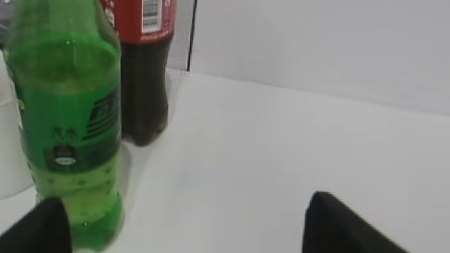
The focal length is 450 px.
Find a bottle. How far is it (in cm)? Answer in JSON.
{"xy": [62, 51], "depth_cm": 19.8}
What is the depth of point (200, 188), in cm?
34.8
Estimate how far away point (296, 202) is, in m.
0.34
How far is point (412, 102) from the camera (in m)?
0.45
